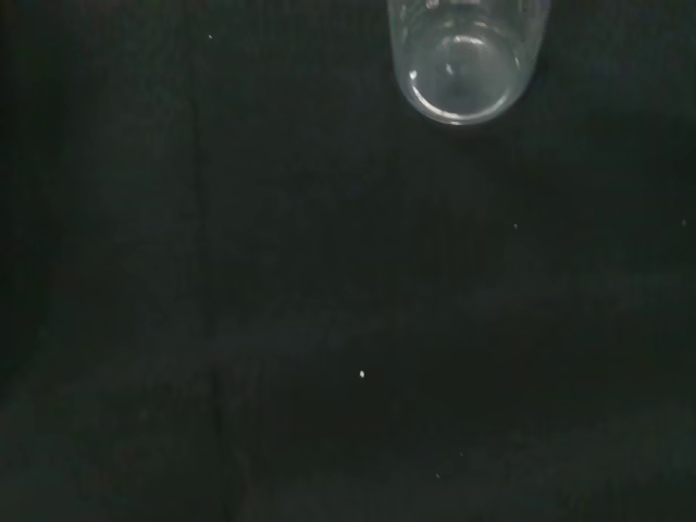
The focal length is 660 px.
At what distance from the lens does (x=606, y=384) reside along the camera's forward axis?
20.5cm

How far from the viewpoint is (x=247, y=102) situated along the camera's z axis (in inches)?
9.88

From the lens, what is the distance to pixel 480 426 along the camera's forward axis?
0.673 feet

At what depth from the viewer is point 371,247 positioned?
228 millimetres

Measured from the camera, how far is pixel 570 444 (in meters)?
0.20

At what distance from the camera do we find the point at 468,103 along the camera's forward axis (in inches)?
9.07

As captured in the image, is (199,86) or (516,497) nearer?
(516,497)

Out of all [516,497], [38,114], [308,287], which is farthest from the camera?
[38,114]

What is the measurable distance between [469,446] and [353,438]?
0.04 meters

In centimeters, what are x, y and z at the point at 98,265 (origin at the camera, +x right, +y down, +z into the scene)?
(-8.9, 0.1, 23.6)

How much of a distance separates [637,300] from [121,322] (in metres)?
0.17

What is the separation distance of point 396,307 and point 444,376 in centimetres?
2.7

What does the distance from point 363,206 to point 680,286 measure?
0.346ft

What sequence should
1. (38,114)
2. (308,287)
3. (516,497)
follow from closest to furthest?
(516,497) < (308,287) < (38,114)

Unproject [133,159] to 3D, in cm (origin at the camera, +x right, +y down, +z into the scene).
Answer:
(-8.1, -3.8, 24.8)

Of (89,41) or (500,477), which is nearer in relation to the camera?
(500,477)

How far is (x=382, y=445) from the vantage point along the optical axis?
0.21 metres

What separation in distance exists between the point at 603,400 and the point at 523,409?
0.94 inches

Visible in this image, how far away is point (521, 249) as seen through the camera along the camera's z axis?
22.2cm

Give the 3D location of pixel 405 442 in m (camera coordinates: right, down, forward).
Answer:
(0.017, 0.056, 0.206)

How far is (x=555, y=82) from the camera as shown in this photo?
0.789 feet

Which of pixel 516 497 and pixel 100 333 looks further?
pixel 100 333

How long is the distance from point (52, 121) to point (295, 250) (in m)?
0.11
